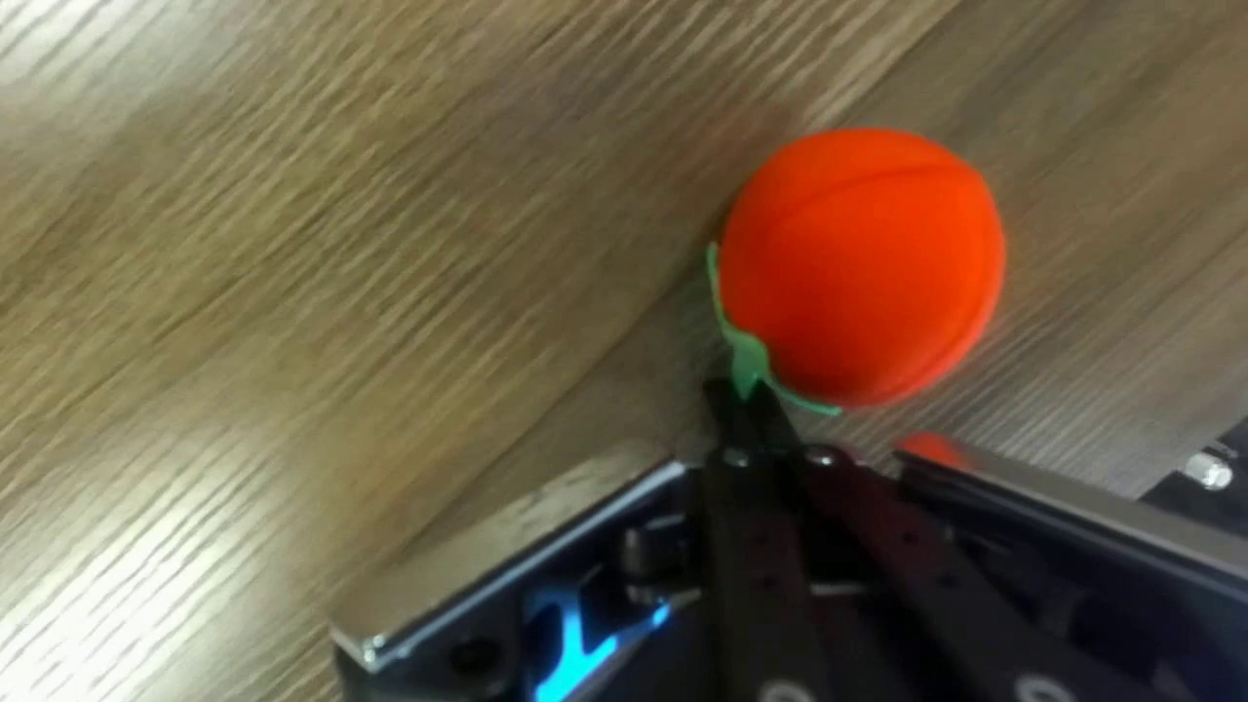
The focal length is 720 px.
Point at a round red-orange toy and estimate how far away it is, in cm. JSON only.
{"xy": [864, 242], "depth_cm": 14.0}
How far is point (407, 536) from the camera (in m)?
0.18
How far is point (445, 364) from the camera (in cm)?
16.0
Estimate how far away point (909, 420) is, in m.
0.19
